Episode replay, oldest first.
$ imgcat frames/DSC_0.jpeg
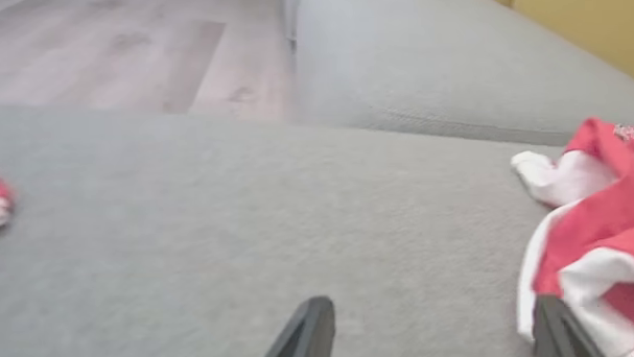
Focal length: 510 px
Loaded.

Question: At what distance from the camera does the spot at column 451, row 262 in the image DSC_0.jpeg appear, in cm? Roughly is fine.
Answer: 23

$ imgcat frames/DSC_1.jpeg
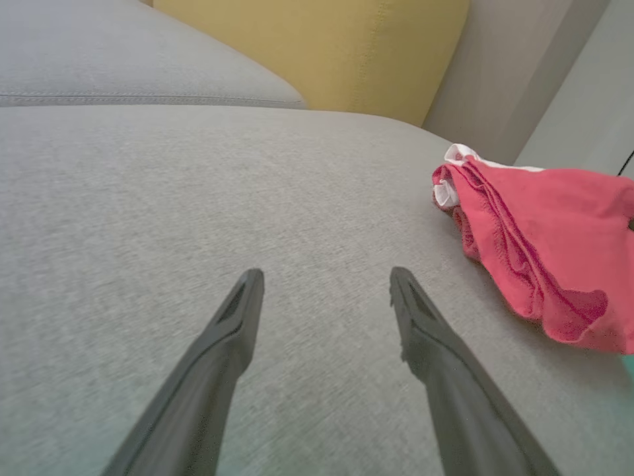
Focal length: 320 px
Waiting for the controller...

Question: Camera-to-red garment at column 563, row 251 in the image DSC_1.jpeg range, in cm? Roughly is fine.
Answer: 19

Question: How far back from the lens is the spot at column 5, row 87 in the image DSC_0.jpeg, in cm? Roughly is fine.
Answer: 145

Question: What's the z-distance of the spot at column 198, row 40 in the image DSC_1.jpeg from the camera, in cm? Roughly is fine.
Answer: 70

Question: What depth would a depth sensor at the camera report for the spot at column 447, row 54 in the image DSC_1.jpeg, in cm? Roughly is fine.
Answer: 73

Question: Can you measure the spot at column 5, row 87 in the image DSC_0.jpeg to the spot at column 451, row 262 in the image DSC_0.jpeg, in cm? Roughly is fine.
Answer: 147

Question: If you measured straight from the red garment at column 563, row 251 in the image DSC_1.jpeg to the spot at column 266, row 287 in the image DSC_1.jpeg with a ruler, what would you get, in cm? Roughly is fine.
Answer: 18

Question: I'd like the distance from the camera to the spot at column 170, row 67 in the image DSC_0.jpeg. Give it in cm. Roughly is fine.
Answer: 172

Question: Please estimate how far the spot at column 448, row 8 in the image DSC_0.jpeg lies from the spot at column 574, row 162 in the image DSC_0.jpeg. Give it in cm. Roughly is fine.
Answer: 84

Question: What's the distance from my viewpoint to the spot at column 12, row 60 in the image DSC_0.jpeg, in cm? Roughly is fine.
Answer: 162

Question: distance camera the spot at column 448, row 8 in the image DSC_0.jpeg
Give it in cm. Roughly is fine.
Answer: 104

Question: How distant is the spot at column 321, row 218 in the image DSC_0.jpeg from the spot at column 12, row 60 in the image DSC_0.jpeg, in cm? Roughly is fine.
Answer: 161

